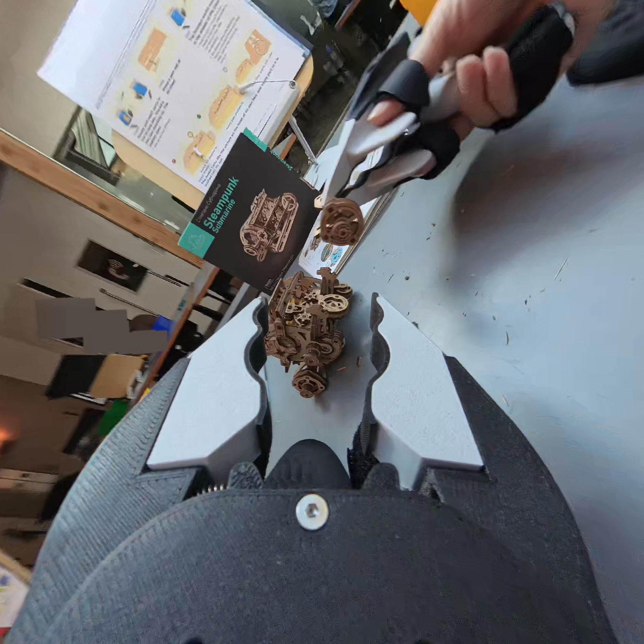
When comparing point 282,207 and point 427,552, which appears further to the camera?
point 282,207

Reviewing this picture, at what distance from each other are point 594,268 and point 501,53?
4.90 inches

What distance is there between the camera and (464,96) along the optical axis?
170mm

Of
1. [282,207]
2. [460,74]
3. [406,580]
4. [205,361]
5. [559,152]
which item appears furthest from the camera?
[282,207]

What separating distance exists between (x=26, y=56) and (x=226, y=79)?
4.11m

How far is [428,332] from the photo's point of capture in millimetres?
203

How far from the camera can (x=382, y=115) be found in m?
0.19

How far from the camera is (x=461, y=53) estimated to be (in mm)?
171

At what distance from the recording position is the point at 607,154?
16.2cm

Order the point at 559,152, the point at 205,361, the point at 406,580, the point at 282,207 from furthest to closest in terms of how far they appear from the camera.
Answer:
the point at 282,207, the point at 559,152, the point at 205,361, the point at 406,580

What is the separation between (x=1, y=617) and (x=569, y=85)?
142.7cm

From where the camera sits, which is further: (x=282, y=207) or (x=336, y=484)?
(x=282, y=207)

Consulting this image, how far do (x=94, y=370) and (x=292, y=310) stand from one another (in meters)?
2.18

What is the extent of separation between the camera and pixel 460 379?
0.08 meters

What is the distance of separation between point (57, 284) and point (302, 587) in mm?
5314

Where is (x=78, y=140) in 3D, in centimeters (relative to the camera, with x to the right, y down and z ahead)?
(-285.0, -211.9, 317.2)

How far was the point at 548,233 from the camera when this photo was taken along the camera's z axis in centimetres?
16.8

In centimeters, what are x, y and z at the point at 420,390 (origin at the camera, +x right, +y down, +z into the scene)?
(2.8, 2.0, 7.9)

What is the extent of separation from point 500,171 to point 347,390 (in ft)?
0.71

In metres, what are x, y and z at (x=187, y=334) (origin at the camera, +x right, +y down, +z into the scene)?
(-0.905, 0.087, 1.818)

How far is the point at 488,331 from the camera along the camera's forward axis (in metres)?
0.17

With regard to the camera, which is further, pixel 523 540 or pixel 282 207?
pixel 282 207

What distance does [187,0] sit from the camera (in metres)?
0.43
